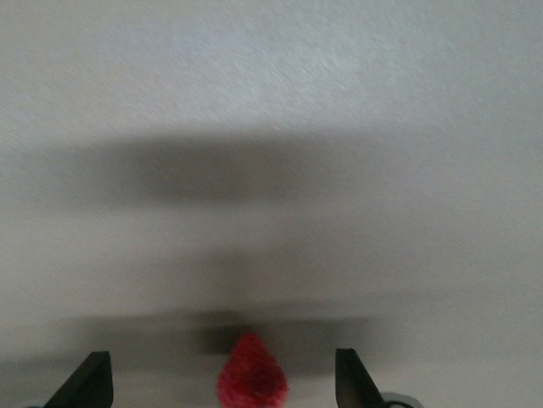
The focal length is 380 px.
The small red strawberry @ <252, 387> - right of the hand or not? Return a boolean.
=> True
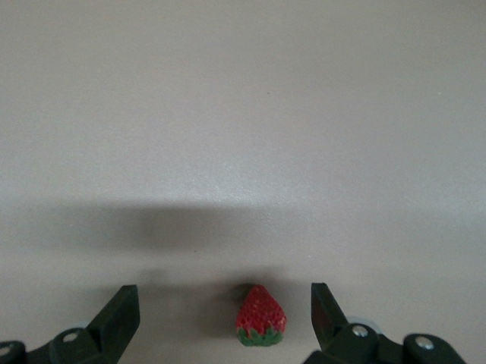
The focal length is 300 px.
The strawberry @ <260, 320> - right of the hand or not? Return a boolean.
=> True
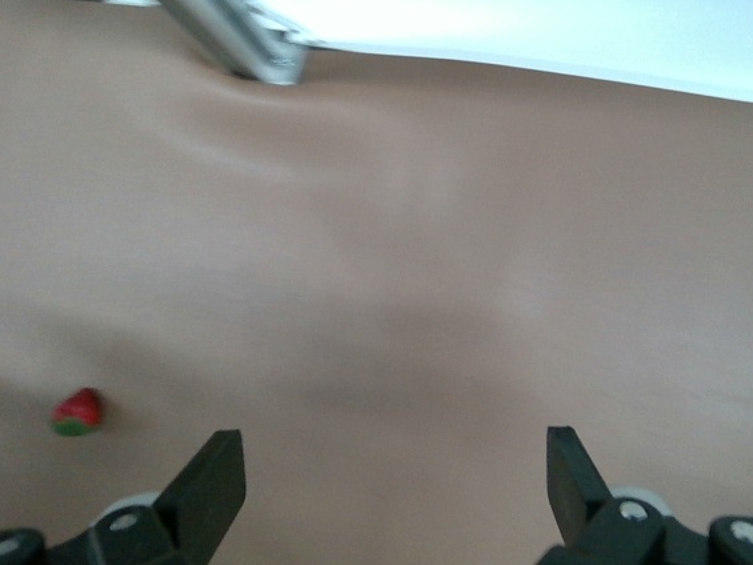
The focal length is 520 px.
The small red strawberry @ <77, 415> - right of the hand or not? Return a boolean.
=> False
